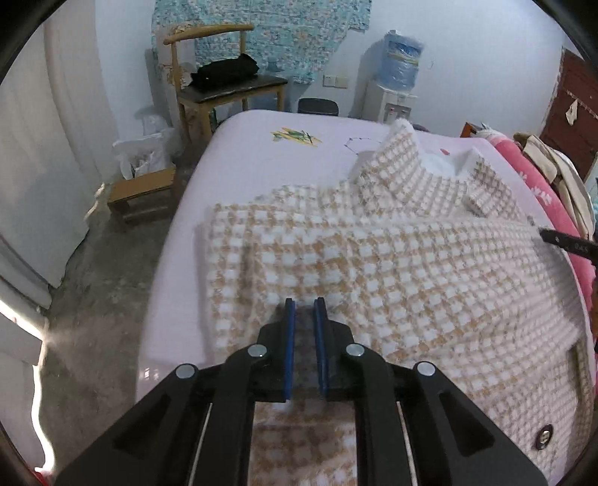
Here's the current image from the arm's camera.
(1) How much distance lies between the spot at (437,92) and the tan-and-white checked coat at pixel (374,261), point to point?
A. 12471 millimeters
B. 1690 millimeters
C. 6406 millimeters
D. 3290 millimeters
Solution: B
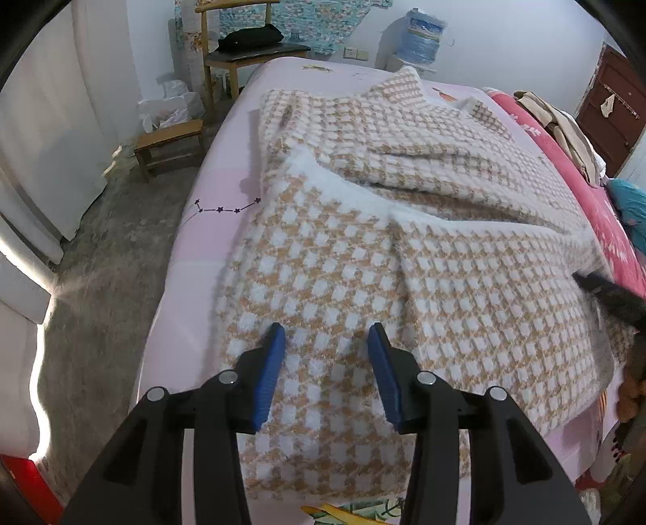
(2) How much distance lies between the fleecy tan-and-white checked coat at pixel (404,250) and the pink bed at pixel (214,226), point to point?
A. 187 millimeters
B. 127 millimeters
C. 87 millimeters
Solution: B
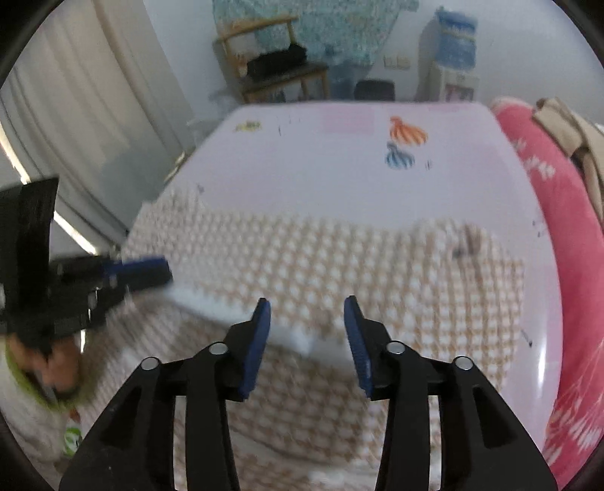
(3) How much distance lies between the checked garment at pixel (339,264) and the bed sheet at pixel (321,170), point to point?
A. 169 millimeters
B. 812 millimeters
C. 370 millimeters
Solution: A
